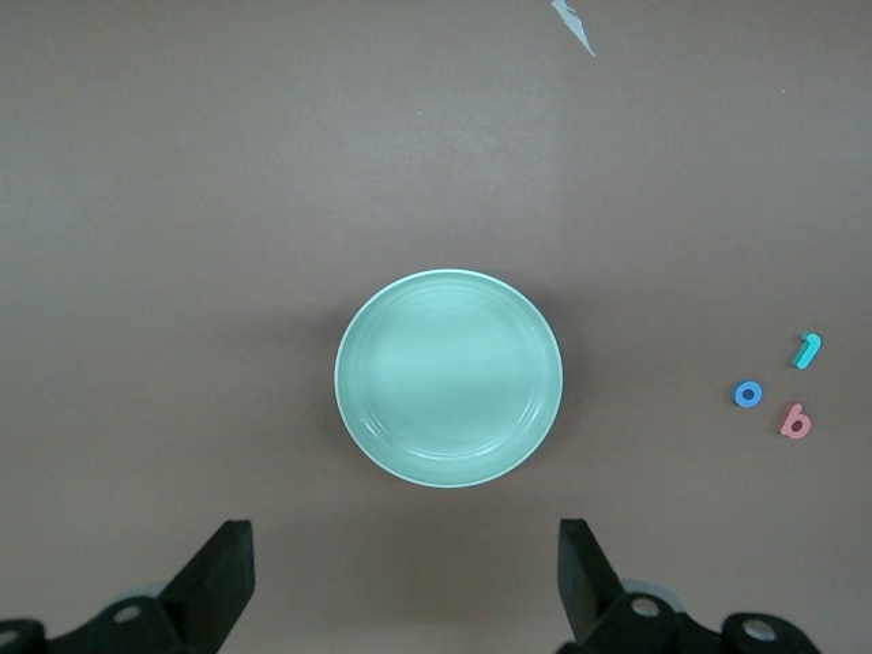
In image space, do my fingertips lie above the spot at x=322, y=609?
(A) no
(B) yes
B
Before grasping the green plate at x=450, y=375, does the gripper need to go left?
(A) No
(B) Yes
A
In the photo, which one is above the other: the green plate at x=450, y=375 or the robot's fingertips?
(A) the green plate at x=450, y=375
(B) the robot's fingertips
A
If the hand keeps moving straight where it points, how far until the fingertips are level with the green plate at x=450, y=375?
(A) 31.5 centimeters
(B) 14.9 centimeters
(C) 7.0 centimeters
A
